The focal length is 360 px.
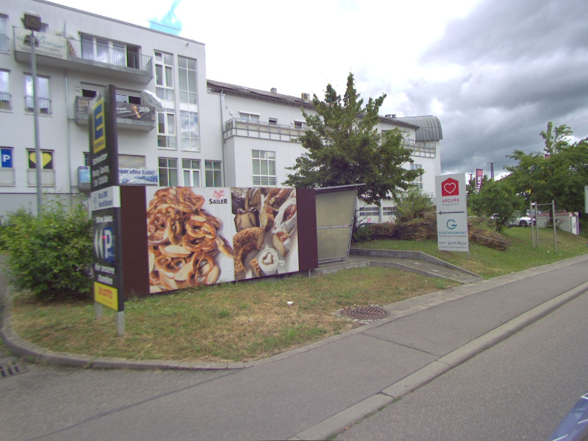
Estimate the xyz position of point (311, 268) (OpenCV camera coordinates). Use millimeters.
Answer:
(468, 1205, 9623)

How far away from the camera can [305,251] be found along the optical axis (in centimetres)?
951

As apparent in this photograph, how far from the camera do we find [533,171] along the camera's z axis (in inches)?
1113

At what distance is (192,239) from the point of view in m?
7.80

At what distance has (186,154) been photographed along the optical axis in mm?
28414

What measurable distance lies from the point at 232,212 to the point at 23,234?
3.90 metres

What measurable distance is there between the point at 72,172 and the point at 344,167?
18894 millimetres

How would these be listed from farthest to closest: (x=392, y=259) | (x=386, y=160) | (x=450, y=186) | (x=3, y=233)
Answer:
(x=386, y=160)
(x=450, y=186)
(x=392, y=259)
(x=3, y=233)

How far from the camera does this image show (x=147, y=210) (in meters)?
7.28

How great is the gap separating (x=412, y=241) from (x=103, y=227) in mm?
9901

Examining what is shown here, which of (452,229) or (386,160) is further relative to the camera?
(386,160)

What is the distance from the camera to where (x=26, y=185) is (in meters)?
22.6

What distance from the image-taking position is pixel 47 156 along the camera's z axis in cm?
2343

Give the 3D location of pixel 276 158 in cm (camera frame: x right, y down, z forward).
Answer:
(-146, -508, 3136)

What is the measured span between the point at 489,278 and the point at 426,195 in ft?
29.8

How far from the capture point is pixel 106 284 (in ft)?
24.1

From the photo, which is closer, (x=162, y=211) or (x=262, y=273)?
(x=162, y=211)

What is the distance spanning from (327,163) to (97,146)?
18.9 m

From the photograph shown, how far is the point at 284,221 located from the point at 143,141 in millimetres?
21183

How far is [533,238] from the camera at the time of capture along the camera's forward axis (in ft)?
59.6

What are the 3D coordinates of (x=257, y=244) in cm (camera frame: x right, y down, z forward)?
(-88, 56, 868)

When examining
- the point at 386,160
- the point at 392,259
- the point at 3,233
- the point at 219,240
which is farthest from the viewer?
the point at 386,160

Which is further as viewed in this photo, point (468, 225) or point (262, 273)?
point (468, 225)
